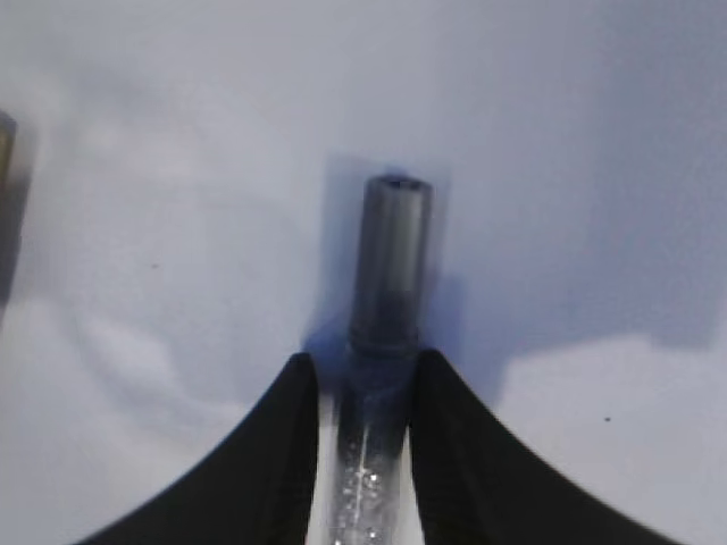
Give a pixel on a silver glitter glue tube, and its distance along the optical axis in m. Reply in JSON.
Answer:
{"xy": [392, 251], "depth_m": 0.101}

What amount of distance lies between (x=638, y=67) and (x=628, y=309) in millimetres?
45

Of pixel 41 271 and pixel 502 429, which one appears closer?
pixel 502 429

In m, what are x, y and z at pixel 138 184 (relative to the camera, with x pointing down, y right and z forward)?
(-0.013, -0.045, 0.112)

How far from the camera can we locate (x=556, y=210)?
0.104 meters

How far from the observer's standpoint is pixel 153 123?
107 millimetres

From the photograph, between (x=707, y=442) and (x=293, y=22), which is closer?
(x=293, y=22)

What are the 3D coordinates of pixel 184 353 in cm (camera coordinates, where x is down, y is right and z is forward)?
(2.3, -4.0, 12.5)

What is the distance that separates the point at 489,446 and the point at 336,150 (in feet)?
0.190

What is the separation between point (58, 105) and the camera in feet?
0.354

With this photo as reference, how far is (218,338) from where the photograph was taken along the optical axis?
4.81 inches

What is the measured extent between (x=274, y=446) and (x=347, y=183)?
0.050 meters

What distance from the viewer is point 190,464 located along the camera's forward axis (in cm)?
13.6

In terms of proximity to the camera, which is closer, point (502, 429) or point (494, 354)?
point (502, 429)

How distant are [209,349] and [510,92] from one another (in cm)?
8.2

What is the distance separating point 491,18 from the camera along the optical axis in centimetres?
9.4

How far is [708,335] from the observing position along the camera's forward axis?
0.109 metres

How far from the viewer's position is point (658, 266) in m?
0.106
